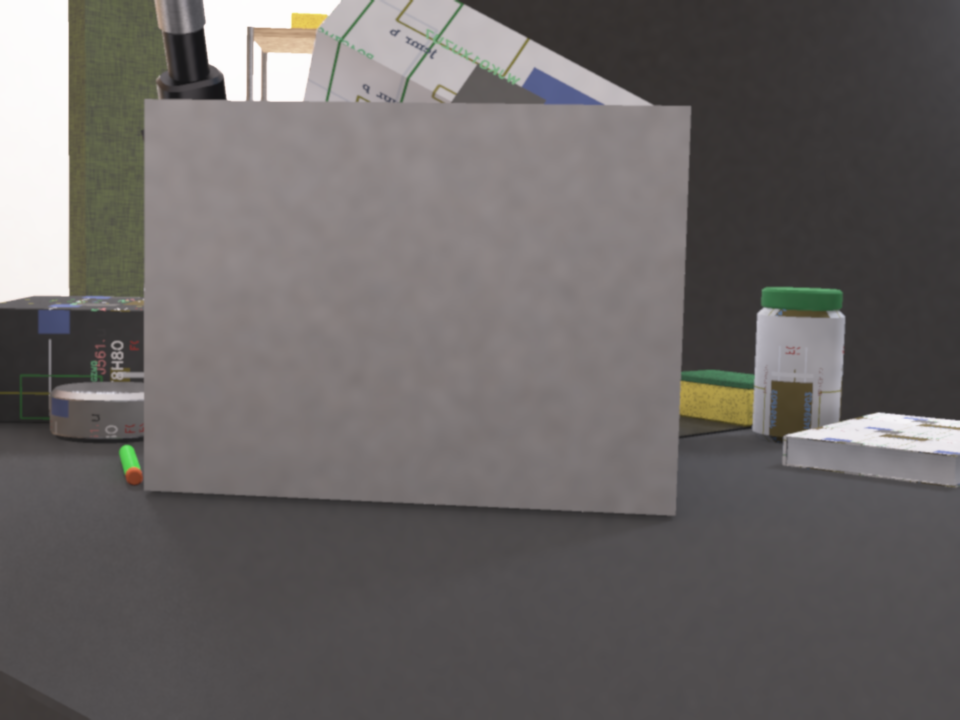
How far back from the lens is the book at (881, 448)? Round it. 88 centimetres
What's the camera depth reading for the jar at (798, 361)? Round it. 101 centimetres
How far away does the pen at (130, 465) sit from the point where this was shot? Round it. 81 centimetres
